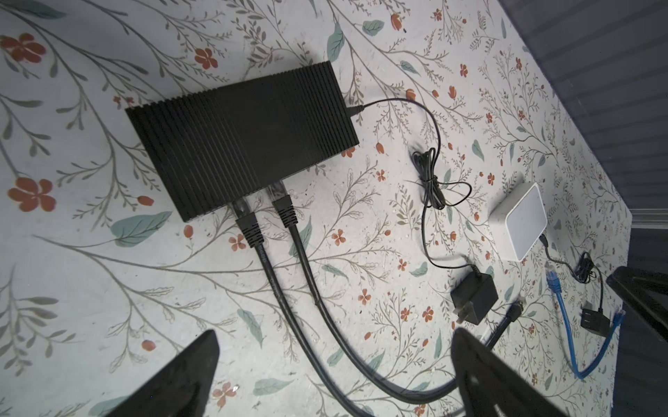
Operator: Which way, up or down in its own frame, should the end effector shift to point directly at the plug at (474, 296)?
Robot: Down.
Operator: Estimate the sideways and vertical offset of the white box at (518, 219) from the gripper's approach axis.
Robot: Right: 25.9 cm / down: 7.0 cm.
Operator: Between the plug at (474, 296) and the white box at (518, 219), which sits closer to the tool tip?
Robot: The plug.
